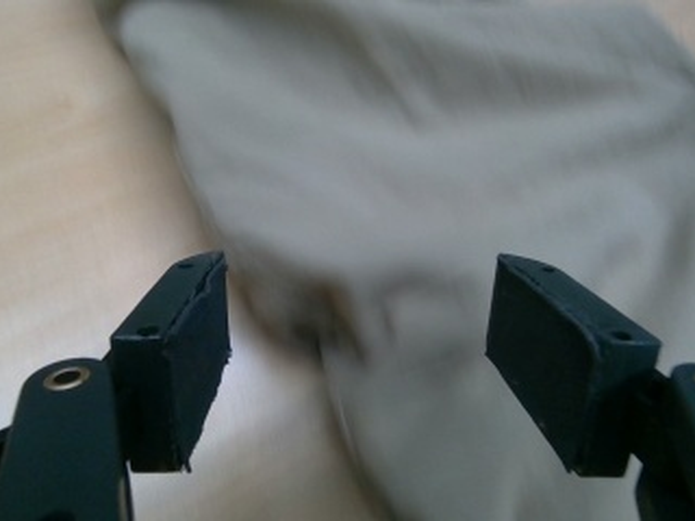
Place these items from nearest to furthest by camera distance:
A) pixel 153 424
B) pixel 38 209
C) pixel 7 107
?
pixel 153 424
pixel 38 209
pixel 7 107

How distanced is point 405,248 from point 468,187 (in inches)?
1.79

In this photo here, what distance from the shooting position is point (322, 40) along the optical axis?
209 millimetres

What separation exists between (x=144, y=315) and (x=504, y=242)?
5.68 inches

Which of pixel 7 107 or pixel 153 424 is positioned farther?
pixel 7 107

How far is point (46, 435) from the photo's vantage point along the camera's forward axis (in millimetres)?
53

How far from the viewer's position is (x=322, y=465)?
12.6 cm

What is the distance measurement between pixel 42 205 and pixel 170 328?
0.12 m

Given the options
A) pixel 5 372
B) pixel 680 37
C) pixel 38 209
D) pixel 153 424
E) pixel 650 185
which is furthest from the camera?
pixel 680 37

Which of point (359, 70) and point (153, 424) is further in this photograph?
point (359, 70)

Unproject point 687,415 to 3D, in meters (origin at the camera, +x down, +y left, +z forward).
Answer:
(0.019, -0.042, 0.061)

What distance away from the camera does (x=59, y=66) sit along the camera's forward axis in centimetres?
20.0

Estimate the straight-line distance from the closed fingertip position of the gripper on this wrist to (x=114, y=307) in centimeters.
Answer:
7.8

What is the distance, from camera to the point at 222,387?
13.3 centimetres

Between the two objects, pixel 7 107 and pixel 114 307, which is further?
pixel 7 107

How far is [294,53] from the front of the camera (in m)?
0.21

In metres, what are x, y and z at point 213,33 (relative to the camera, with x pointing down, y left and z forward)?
(-0.100, 0.059, 0.203)

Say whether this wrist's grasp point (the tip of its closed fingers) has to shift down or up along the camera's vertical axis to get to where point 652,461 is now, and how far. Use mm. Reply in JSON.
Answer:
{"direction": "down", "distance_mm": 20}

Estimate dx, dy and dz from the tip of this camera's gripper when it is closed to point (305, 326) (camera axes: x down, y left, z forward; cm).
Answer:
(1.2, 1.4, 2.8)

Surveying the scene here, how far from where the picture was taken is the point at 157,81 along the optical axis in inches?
7.40

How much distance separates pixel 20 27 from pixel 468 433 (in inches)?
10.17

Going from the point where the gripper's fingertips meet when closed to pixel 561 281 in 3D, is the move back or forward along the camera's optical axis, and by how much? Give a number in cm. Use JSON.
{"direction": "back", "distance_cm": 2.7}

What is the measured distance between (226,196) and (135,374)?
109 mm

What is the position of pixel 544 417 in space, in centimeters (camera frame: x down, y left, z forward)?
(2.7, -3.3, 8.2)

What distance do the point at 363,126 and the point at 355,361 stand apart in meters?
0.11

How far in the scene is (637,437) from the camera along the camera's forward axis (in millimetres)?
71

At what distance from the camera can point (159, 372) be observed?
0.07 metres
